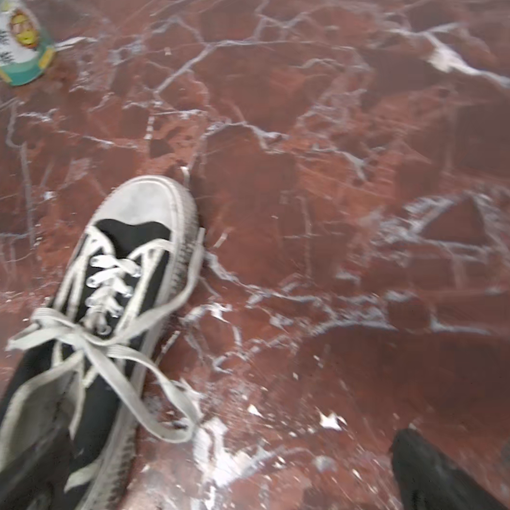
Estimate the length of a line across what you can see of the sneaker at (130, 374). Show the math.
Actual size ≈ 13.6 cm
Edge pixels: (36, 310), (198, 420)
Apparent size = √((198 − 36)² + (420 − 310)²) = 196 px
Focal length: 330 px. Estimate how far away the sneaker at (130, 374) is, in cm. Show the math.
Distance = focal length × actual size ÷ apparent size = 330 × 13.6 ÷ 196 = 22.9 cm
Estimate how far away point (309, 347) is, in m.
0.229
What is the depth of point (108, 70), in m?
0.392
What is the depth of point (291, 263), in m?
0.253
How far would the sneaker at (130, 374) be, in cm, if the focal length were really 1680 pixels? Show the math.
Distance = focal length × actual size ÷ apparent size = 1680 × 13.6 ÷ 196 = 116.6 cm
